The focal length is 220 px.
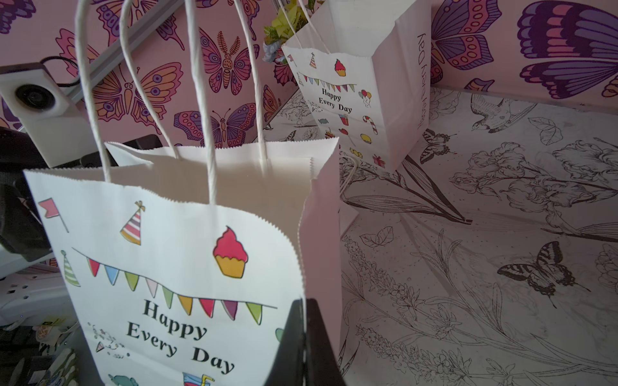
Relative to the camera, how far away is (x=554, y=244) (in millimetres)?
323

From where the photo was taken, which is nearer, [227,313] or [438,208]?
[227,313]

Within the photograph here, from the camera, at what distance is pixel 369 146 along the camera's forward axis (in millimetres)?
470

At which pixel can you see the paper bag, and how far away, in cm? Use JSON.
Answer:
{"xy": [174, 234], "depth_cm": 13.5}

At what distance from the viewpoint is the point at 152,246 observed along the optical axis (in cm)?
14.5

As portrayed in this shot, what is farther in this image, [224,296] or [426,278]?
[426,278]

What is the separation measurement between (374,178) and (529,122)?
30.1cm

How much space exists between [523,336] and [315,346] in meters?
0.394

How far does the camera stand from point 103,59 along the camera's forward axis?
50.4 centimetres

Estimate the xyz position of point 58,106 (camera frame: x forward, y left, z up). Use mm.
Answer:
(201, 228, 71)

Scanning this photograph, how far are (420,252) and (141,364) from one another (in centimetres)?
40.7

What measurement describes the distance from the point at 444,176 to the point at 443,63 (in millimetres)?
277

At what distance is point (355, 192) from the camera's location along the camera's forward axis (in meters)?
0.506

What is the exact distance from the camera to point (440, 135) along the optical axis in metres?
0.484

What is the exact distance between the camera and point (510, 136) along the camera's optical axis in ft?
1.378

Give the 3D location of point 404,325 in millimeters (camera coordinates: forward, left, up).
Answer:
(352, -163, -206)

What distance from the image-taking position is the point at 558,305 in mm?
293

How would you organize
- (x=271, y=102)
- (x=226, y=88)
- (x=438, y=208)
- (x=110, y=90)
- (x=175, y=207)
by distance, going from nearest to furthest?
(x=175, y=207), (x=438, y=208), (x=110, y=90), (x=226, y=88), (x=271, y=102)
